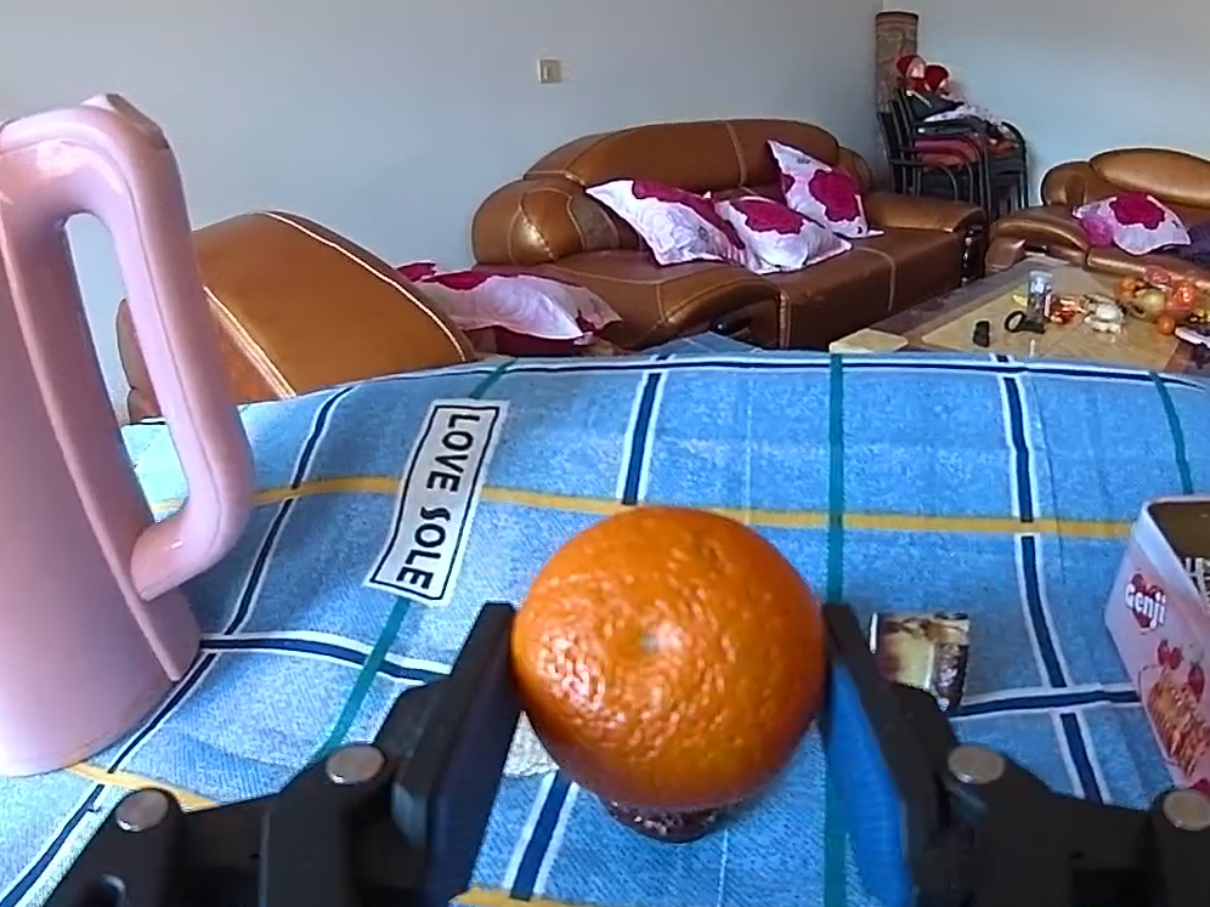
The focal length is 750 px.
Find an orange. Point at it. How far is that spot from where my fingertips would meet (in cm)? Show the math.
Where the fingertips would meet: pixel (661, 628), depth ≈ 13.1 cm
Orange: pixel (668, 653), depth ≈ 9.4 cm
Ahead = object depth − fingertip depth = 9.4 − 13.1 = -3.7 cm
Right of the fingertips ≈ 0.1 cm
Down from the fingertips ≈ -0.6 cm
Straight-line distance = √(ahead² + right² + down²) = √((-3.7)² + 0.1² + (-0.6)²) = 3.7 cm
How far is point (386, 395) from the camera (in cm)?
33.7
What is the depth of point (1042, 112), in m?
3.474
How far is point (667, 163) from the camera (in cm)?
260.5
